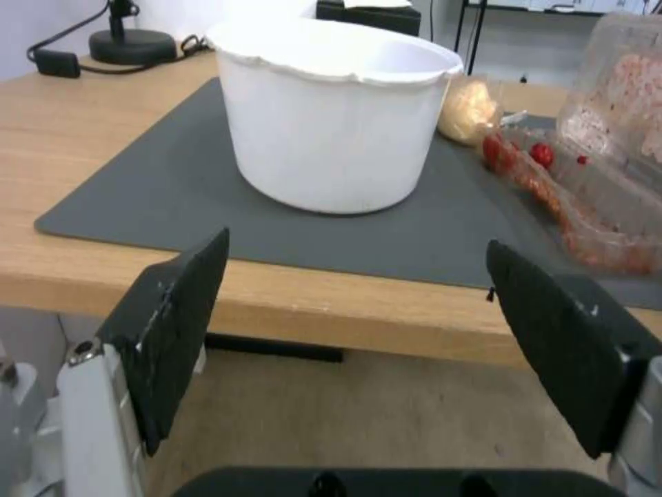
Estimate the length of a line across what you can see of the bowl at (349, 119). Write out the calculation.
True size ~ 18.1 cm
Edges: (220, 81), (430, 144)
Size in pixels = sqrt((430 - 220)**2 + (144 - 81)**2) = 219 px
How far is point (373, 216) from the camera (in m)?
0.29
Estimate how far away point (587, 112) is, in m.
0.40
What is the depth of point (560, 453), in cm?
104.2
